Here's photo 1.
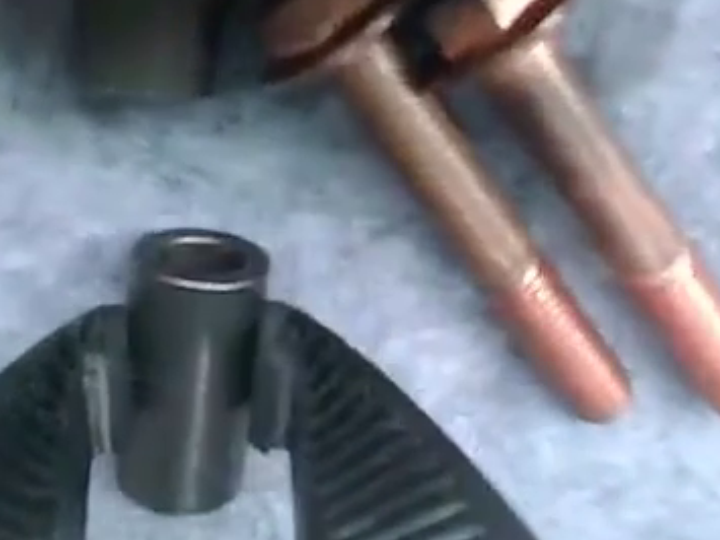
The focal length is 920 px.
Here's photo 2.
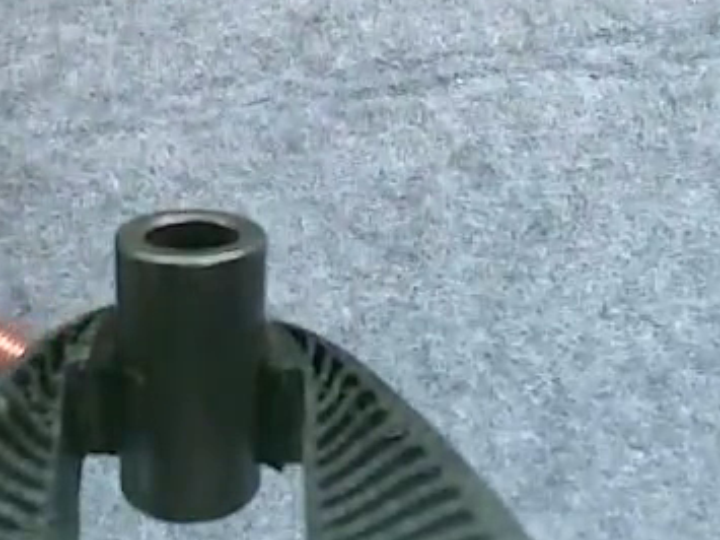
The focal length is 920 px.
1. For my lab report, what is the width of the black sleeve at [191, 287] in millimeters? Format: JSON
{"answer_mm": 17}
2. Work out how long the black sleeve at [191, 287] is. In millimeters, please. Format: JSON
{"answer_mm": 39}
